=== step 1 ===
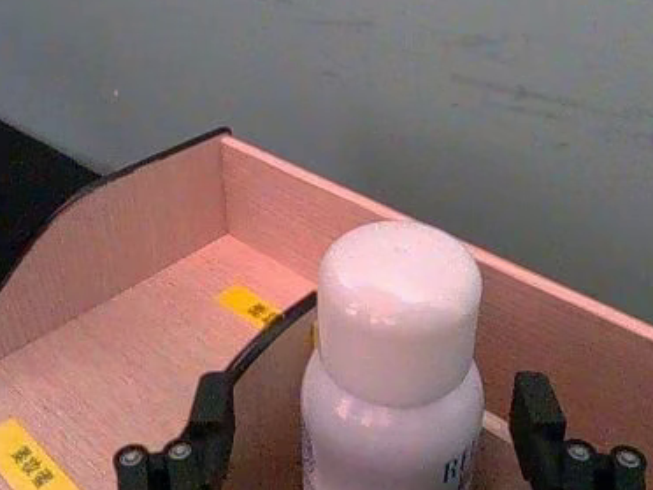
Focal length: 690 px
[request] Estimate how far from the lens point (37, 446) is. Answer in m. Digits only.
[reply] 0.244
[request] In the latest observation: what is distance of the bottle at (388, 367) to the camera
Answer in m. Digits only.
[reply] 0.145
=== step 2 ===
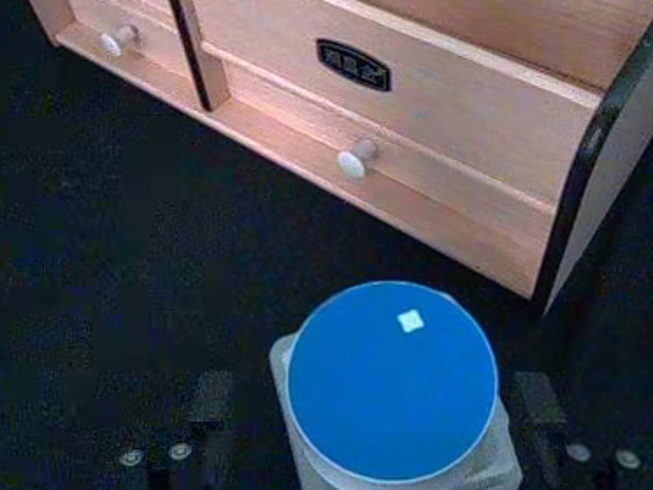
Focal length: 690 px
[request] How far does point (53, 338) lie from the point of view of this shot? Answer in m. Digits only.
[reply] 0.257
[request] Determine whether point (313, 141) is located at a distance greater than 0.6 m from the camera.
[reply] No.
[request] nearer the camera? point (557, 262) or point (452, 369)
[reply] point (452, 369)
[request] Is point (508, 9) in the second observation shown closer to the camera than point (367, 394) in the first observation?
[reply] No.
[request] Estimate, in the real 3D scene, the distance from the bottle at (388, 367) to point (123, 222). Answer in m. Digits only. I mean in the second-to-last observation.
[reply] 0.184
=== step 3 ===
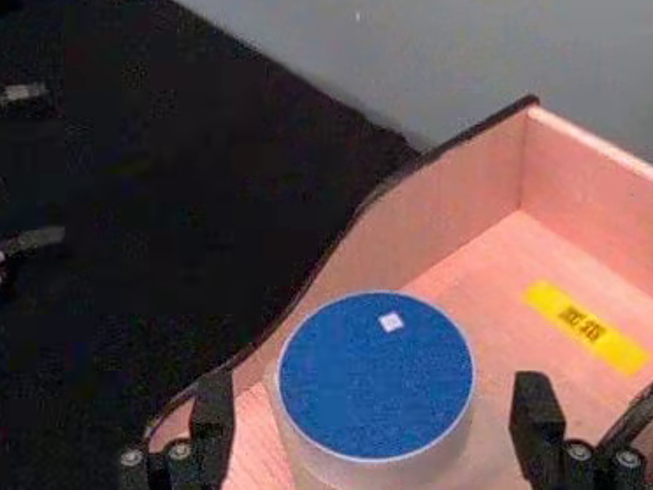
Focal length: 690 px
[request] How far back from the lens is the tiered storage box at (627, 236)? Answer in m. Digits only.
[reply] 0.257
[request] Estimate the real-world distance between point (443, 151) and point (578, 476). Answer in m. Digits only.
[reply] 0.141
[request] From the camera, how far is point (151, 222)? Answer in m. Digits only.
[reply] 0.455
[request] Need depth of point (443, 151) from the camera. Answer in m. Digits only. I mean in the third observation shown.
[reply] 0.252
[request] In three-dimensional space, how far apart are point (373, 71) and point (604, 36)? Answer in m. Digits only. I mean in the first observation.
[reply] 0.119
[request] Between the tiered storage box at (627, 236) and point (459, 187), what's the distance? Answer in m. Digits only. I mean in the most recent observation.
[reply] 0.065
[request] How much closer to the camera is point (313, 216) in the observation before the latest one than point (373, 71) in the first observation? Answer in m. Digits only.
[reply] 0.065
